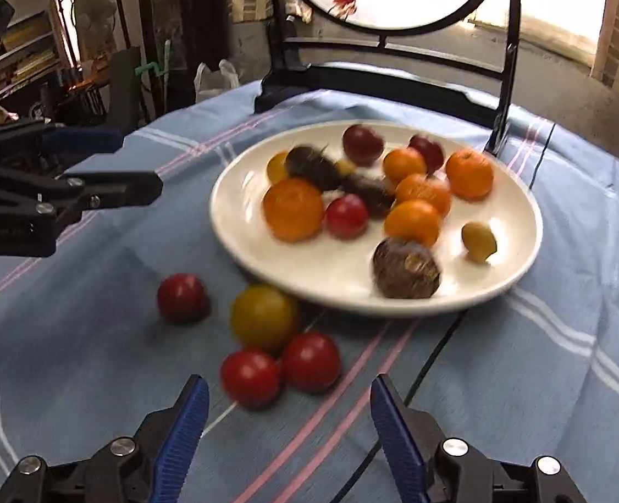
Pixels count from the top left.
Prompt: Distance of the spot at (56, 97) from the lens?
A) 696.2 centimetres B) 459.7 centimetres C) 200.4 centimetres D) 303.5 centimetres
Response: D) 303.5 centimetres

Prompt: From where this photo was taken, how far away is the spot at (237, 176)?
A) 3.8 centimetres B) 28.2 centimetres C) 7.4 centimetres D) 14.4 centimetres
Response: B) 28.2 centimetres

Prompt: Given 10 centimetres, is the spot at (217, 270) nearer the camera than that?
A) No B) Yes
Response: A) No

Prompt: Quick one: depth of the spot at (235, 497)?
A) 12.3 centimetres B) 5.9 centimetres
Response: A) 12.3 centimetres

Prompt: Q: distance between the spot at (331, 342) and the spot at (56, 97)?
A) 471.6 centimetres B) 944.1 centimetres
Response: A) 471.6 centimetres

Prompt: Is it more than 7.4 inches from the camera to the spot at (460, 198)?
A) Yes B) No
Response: A) Yes

